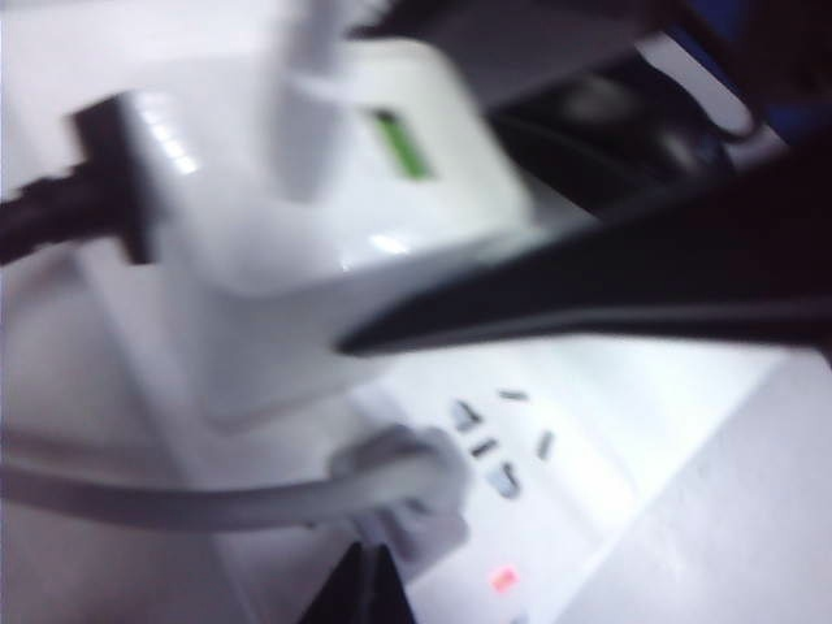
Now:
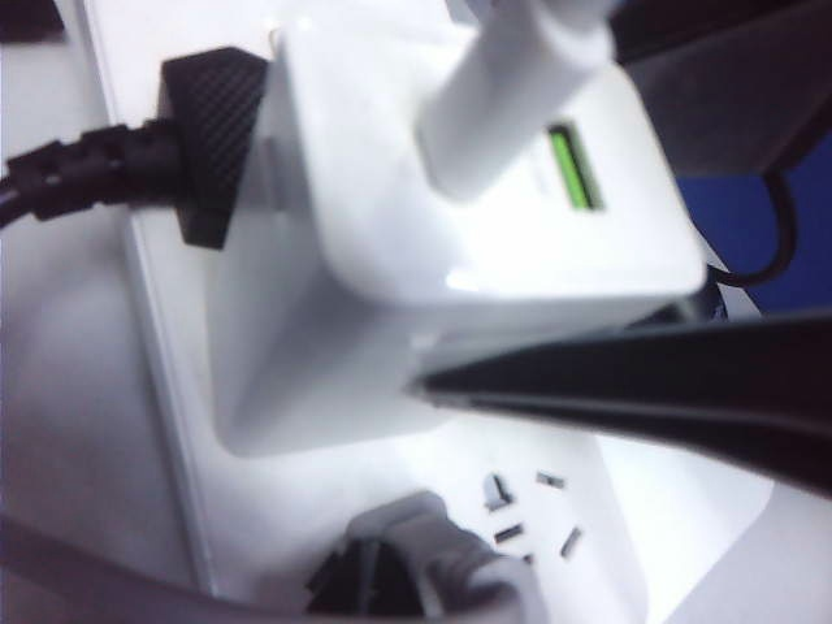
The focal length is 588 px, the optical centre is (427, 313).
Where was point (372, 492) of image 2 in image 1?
[353, 423]
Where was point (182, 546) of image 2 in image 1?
[191, 487]
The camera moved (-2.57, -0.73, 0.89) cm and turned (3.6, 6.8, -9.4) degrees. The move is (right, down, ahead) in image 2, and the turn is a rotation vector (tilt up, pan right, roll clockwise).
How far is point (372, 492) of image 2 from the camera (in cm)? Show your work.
Same point in image 1: (353, 423)
Lens distortion: small
Corrected for the turn = (353, 423) rotated by (-3.6, -6.8, 9.4) degrees = (259, 445)
Shift in x = 259 - 372 = -113 px
Pixels from centre = 259 - 427 = -168 px
Depth = (focal length × move right - pixels from centre × move ahead) / shift = (588 × (-2.57) - (-168) × 0.89) / (-113) = (-1511.16 - (-149.52)) / (-113) = -1361.64 / (-113) = 12.0 cm
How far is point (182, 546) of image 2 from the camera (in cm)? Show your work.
Same point in image 1: (191, 487)
Lens distortion: small
Corrected for the turn = (191, 487) rotated by (-3.6, -6.8, 9.4) degrees = (69, 489)
Shift in x = 69 - 182 = -113 px
Pixels from centre = 69 - 427 = -358 px
Depth = (focal length × move right - pixels from centre × move ahead) / shift = (588 × (-2.57) - (-358) × 0.89) / (-113) = (-1511.16 - (-318.62)) / (-113) = -1192.54 / (-113) = 10.6 cm
